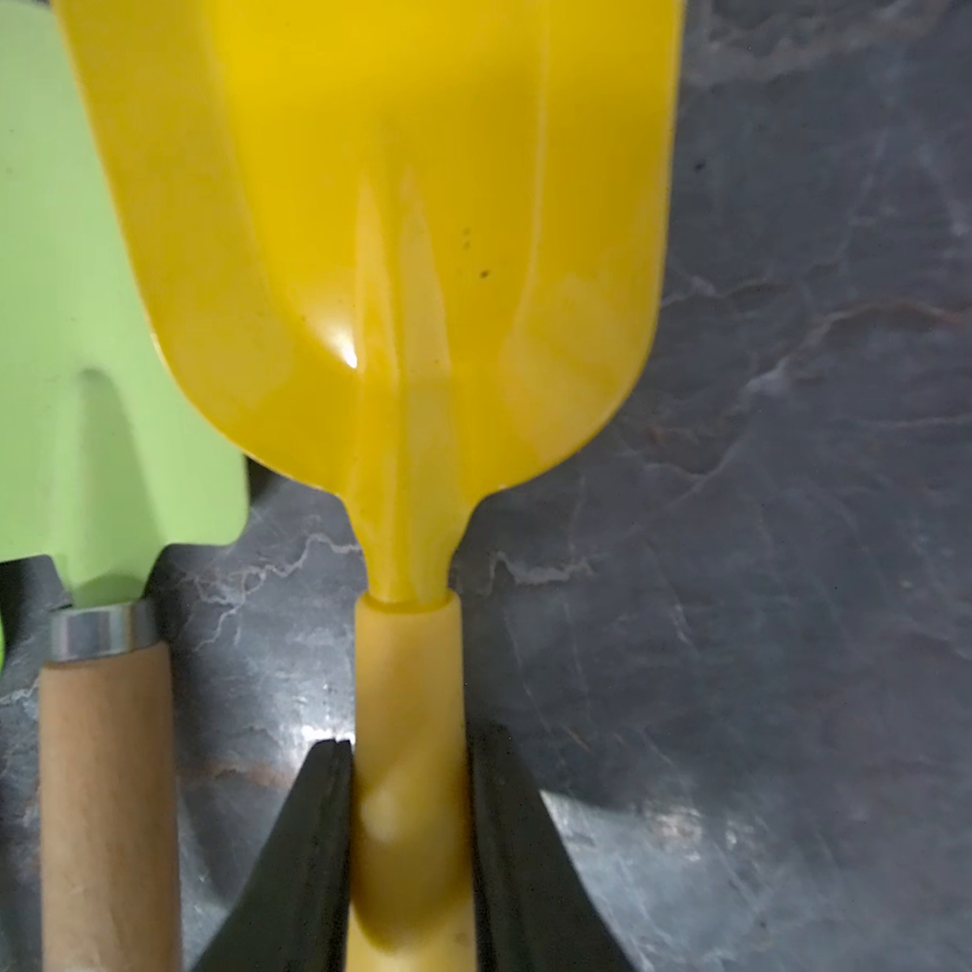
> Q: how far are the fingertips from the paler green trowel at 71,460?
8.8 centimeters
> How far in front of the tool tip does the yellow shovel sit along the approach axis, ignoring sideways offset?
2.3 centimeters
> how far left right up down to get on the yellow shovel
0.3 centimeters to the left / 8.8 centimeters up
